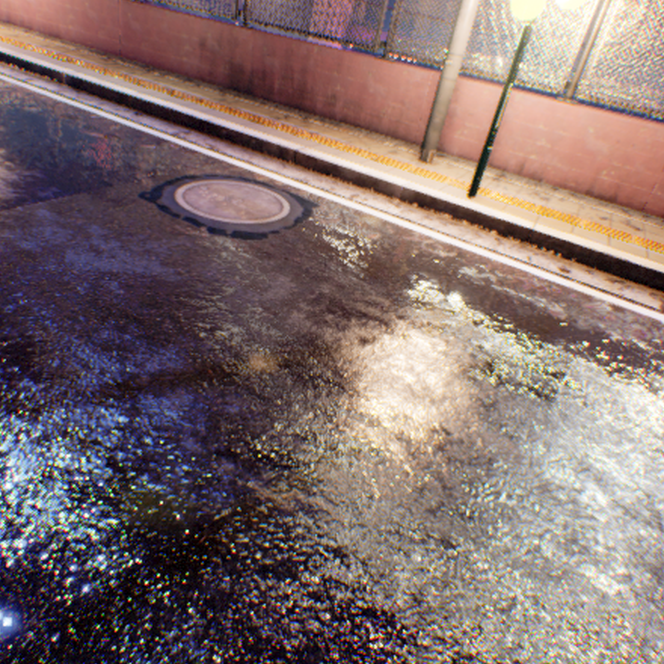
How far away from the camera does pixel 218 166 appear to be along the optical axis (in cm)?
511

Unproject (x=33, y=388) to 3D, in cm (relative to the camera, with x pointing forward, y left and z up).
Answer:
(214, 131, -24)

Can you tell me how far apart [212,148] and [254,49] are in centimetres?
283

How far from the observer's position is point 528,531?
6.74ft

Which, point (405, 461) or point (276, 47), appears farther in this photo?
point (276, 47)

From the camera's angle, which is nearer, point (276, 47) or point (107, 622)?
point (107, 622)

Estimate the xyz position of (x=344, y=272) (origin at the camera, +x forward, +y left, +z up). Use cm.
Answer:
(361, -10, 47)

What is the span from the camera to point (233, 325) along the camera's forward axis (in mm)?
2802

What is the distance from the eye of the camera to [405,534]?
6.33ft

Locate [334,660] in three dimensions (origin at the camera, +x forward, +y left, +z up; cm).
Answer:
(155, -1, -96)

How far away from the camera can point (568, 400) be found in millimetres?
2826

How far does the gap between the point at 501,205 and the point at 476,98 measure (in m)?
1.97

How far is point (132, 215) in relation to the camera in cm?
374

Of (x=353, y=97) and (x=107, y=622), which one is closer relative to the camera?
(x=107, y=622)

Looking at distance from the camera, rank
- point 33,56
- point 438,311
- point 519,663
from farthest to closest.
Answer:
point 33,56, point 438,311, point 519,663

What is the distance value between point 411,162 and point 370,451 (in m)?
4.73

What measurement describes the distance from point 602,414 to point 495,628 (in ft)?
5.03

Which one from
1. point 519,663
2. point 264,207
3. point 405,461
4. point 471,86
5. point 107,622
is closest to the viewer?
point 107,622

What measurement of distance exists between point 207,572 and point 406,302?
2211 mm

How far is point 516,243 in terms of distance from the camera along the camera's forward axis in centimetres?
476

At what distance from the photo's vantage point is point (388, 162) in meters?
5.75

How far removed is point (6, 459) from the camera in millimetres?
1851

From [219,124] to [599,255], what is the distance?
180 inches
